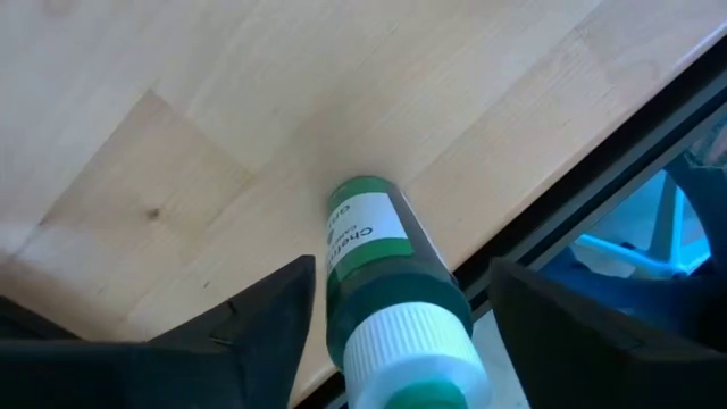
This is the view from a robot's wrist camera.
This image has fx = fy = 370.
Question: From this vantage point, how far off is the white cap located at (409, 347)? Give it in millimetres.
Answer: Somewhere near 64 millimetres.

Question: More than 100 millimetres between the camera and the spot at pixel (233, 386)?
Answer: no

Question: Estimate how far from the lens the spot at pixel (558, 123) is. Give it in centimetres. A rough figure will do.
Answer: Its depth is about 15 centimetres.

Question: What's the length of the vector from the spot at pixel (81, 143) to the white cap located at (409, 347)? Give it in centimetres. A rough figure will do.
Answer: Around 14 centimetres, point to point.

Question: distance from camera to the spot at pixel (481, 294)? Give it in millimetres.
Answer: I'd estimate 177 millimetres.

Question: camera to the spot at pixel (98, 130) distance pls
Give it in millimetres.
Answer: The spot at pixel (98, 130) sits about 131 millimetres away.

